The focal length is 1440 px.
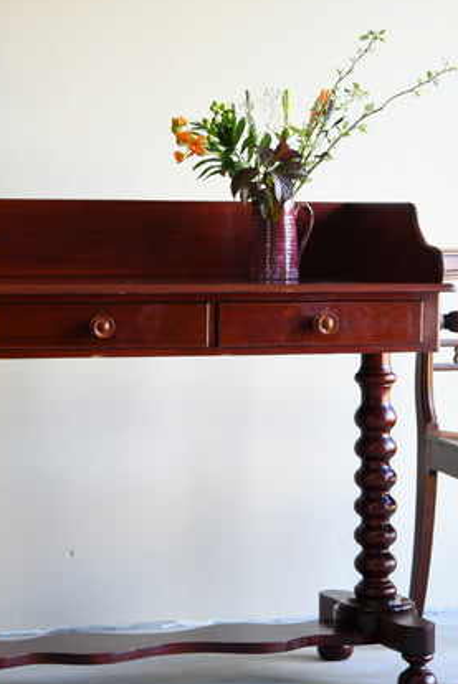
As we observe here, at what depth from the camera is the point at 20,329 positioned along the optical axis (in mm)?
2865

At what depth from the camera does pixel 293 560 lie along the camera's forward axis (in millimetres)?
3947

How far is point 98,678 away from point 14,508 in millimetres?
547

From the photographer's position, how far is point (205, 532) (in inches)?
152

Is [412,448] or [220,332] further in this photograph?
[412,448]

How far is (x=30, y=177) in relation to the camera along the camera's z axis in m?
3.67

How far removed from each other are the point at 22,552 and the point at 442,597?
3.89 feet

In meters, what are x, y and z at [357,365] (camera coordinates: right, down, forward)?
(0.35, 0.07, 3.98)

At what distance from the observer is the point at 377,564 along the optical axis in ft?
11.2

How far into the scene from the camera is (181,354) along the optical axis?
2.97m

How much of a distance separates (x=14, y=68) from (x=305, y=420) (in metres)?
1.22

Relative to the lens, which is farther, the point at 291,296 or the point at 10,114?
the point at 10,114

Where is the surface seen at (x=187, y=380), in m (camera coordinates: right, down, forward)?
(-0.11, 0.10, 3.84)

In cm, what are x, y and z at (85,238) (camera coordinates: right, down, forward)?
(-34, -24, 336)

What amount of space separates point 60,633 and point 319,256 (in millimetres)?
1120

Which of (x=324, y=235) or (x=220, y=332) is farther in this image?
(x=324, y=235)

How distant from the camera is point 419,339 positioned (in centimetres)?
318

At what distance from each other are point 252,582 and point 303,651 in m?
0.32

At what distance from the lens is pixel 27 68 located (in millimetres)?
3653

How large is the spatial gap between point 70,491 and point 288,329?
0.98 meters

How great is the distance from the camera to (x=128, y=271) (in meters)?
3.39
